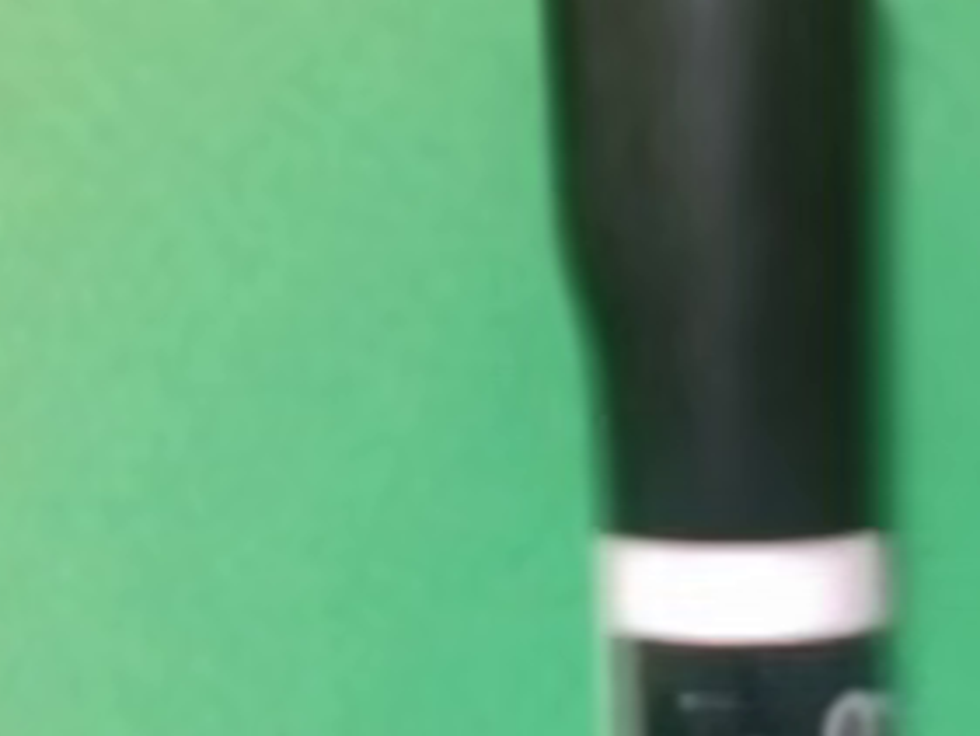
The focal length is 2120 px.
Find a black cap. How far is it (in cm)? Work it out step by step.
Pixel: (706, 8)
Endpoints: (568, 214), (868, 212)
Span in pixels = √((868 - 568)² + (214 - 212)²) = 300 px
Actual span ≈ 1.5 cm
Depth = focal length · actual span / span in pixels = 2120 · 1.5 / 300 = 10.6 cm
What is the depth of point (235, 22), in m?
0.116
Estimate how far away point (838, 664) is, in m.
0.108
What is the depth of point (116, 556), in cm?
11.9
